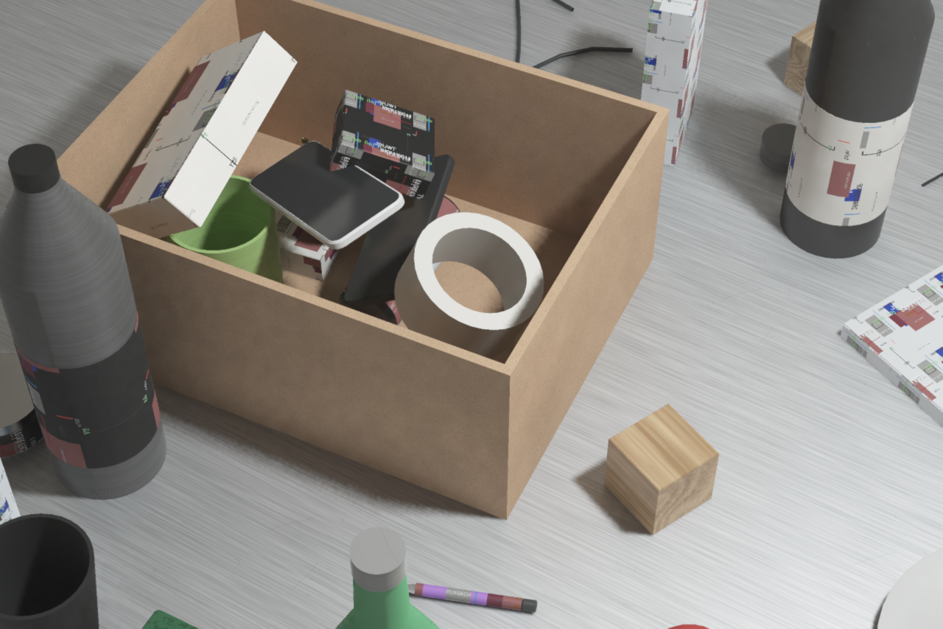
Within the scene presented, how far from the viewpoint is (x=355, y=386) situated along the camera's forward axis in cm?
124.1

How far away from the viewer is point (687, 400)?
135.3 cm

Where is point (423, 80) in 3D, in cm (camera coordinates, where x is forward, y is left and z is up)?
(141.8, 4.0, 19.5)

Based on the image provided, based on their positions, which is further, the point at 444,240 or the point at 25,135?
the point at 25,135

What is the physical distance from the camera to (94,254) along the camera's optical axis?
1.123 meters

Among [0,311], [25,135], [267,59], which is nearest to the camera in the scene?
[267,59]

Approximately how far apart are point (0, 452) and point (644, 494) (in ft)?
1.617

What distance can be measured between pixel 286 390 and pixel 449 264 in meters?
0.225

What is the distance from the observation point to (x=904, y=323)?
1.386 meters

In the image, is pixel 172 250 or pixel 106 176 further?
pixel 106 176

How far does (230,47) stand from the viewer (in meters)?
1.359

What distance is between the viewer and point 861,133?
134.9 centimetres

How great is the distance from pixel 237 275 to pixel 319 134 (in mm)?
342

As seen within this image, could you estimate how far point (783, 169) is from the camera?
1.525 m

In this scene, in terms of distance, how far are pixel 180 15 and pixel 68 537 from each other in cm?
68.1

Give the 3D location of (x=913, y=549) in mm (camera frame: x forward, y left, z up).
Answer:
(1258, -327, -174)

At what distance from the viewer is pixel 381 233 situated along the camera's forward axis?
136.9cm
